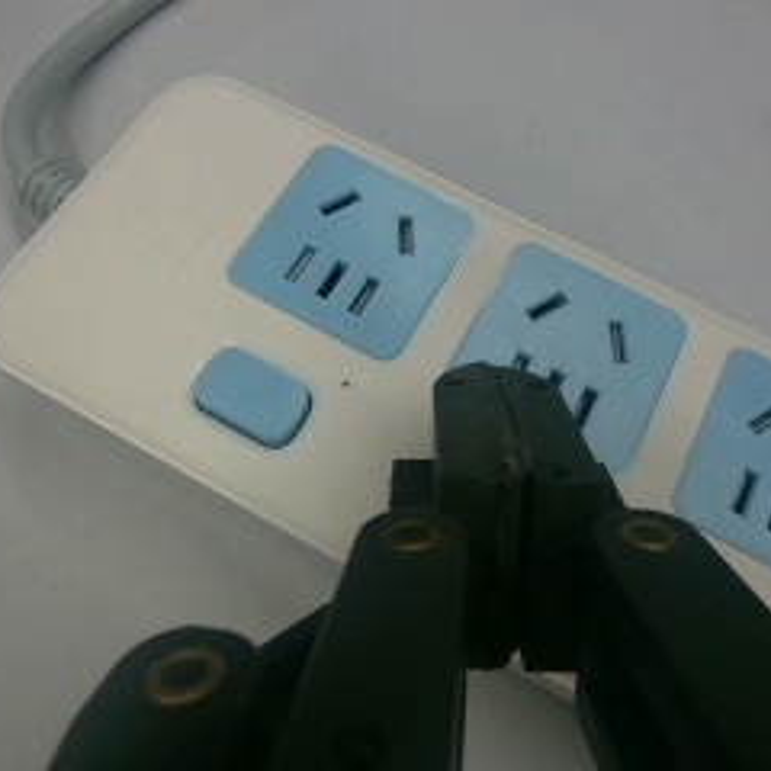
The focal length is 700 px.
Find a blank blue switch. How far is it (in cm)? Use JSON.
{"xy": [252, 396], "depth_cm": 11.2}
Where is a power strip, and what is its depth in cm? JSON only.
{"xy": [242, 300], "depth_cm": 11.9}
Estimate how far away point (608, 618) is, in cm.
6.7
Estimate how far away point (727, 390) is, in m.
0.119
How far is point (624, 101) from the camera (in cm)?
17.8
